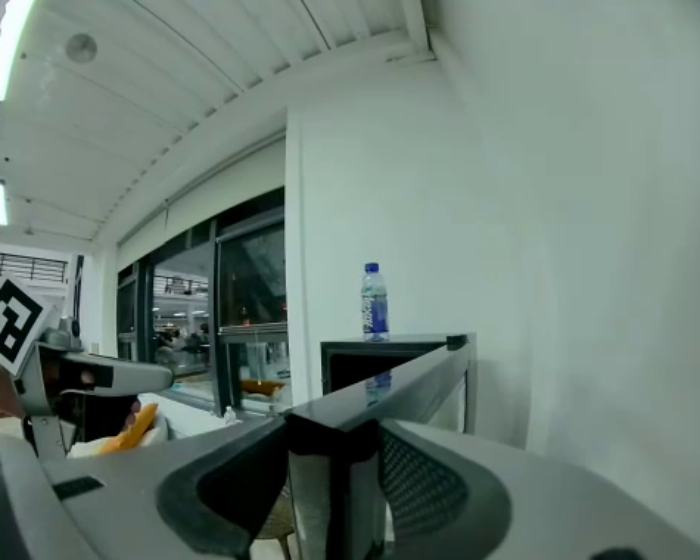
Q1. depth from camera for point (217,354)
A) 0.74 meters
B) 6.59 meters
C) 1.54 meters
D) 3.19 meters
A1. C

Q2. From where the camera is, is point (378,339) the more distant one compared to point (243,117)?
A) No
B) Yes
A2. A

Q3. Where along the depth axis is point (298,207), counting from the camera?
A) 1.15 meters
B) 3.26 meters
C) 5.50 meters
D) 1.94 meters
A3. A

